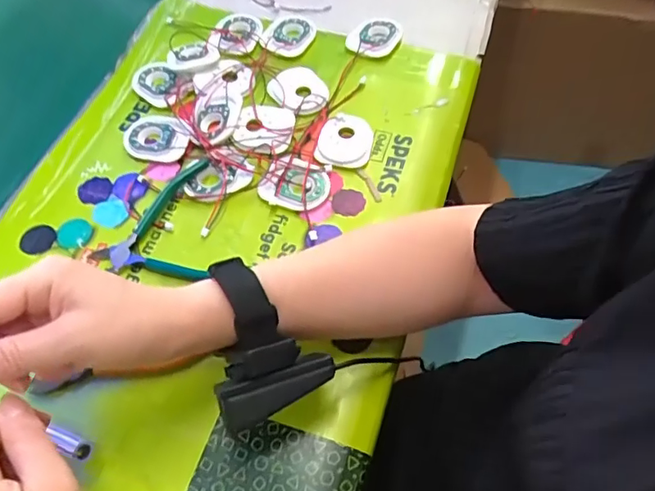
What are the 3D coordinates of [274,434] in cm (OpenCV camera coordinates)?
(-3.5, 12.5, 35.6)

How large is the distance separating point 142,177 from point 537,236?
0.322 meters

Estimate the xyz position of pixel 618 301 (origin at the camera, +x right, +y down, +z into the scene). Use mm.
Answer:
(141, 27, 259)

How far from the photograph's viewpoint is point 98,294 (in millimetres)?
290

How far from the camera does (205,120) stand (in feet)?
1.630

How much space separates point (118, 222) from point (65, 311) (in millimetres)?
178

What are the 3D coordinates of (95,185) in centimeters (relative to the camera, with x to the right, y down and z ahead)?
(-20.0, -5.2, 46.7)

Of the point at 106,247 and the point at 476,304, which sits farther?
the point at 106,247

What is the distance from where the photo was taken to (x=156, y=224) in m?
0.444

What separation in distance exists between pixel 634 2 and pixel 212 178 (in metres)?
1.119

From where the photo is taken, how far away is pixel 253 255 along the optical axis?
428 mm

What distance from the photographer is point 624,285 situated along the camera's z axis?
0.846 ft

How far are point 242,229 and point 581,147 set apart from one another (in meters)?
1.178

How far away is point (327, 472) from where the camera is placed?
0.343 meters

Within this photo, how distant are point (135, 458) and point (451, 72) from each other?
42.9 centimetres

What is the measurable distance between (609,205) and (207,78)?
37.9 centimetres

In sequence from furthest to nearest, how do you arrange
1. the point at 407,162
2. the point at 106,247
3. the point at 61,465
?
the point at 407,162, the point at 106,247, the point at 61,465

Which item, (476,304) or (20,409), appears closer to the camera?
(20,409)

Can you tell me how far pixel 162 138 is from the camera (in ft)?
1.592

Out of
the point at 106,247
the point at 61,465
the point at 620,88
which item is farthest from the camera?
the point at 620,88

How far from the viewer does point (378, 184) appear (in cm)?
46.1

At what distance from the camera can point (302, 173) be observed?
0.459 metres

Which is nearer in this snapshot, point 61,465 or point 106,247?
point 61,465
